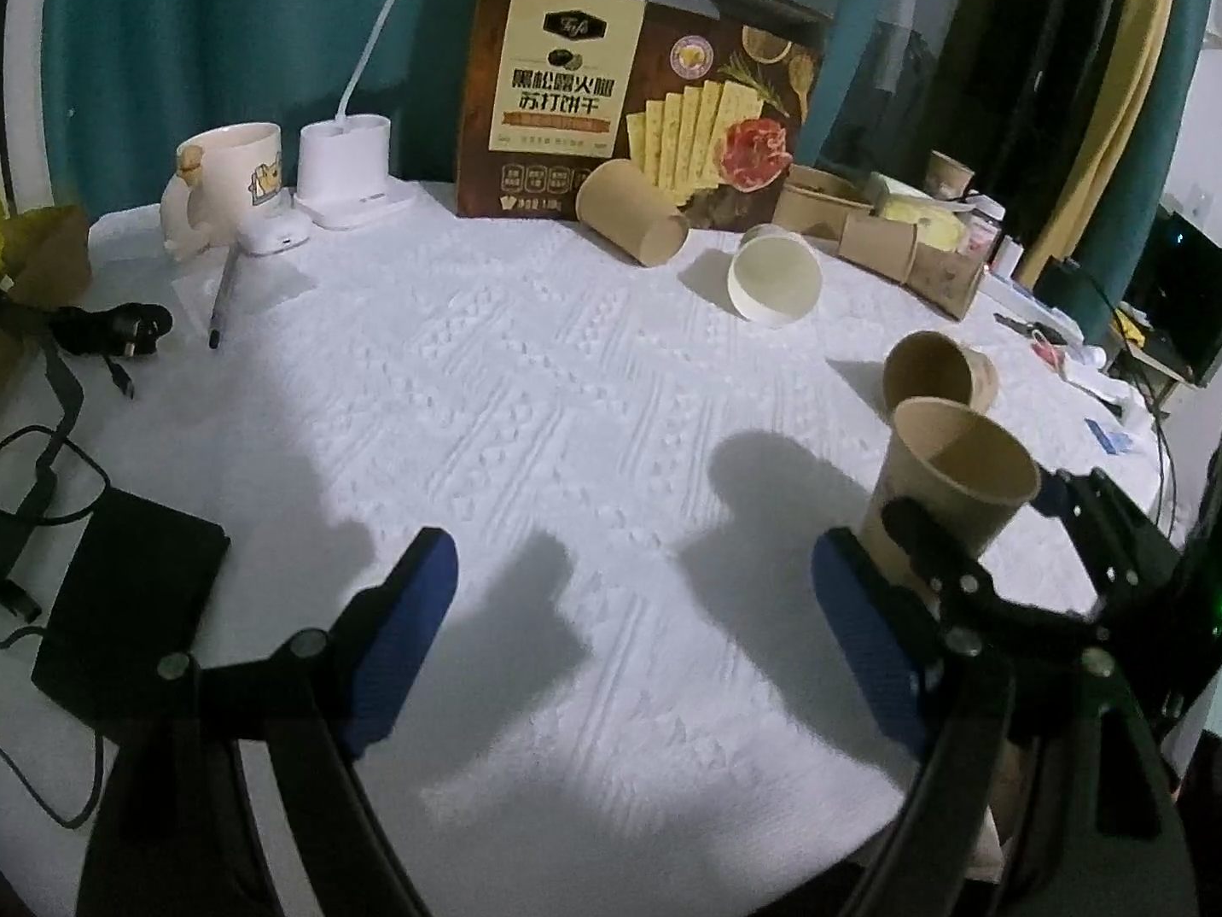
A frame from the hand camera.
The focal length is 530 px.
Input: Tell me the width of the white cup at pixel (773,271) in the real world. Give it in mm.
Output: Looks like 70 millimetres.
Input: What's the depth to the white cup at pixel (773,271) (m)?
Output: I'd say 0.375 metres.
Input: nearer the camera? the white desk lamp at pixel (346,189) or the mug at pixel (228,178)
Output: The mug is nearer the lens.
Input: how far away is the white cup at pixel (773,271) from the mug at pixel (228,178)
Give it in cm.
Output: Close to 42.8 centimetres.
